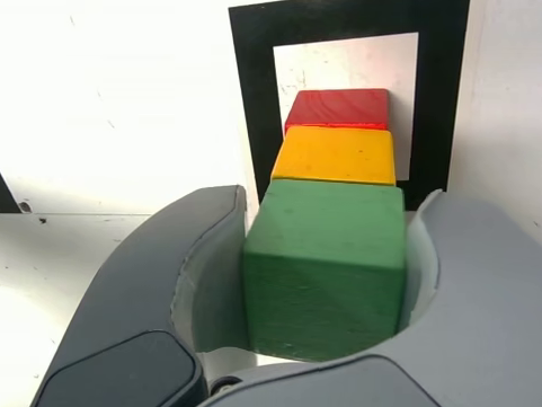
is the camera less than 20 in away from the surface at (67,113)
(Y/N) Y
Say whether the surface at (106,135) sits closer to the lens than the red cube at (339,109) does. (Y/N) N
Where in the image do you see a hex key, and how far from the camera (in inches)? I don't see the hex key anywhere in the frame.
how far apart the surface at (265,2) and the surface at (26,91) Approx. 6 in
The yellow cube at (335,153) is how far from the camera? Approx. 6 in
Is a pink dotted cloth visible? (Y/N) N
